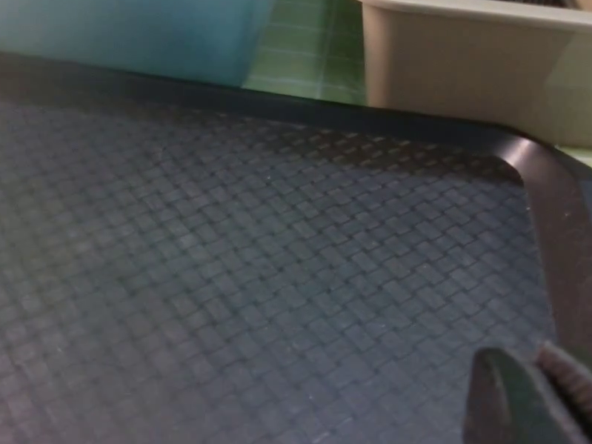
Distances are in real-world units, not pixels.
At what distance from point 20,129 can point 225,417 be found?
211 mm

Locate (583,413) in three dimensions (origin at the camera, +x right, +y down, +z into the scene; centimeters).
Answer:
(4.0, 2.7, 9.5)

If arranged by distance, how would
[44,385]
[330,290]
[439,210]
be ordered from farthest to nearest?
1. [439,210]
2. [330,290]
3. [44,385]

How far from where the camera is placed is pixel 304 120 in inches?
15.38

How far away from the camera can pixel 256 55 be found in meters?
0.45

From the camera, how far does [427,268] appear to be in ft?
1.02

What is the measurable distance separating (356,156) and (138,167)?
0.389 ft

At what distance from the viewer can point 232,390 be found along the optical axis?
254mm

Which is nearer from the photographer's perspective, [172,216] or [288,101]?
[172,216]

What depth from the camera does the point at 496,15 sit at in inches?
12.42

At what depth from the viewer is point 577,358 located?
0.10 m

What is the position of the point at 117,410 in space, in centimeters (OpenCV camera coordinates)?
(-6.5, 6.8, 24.3)

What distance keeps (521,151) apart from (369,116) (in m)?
0.09

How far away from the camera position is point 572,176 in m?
0.34

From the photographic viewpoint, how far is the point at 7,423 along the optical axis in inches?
9.25

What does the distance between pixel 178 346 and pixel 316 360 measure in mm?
55

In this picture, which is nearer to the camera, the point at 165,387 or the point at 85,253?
the point at 165,387

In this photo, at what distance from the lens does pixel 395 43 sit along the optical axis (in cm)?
34.3

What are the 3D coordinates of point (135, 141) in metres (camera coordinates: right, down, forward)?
(-0.088, -0.044, 0.366)

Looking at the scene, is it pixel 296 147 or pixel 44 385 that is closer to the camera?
pixel 44 385

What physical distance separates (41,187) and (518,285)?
23.3 centimetres

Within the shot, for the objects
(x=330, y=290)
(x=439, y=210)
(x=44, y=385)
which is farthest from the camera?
(x=439, y=210)

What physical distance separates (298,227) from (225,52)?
128 millimetres
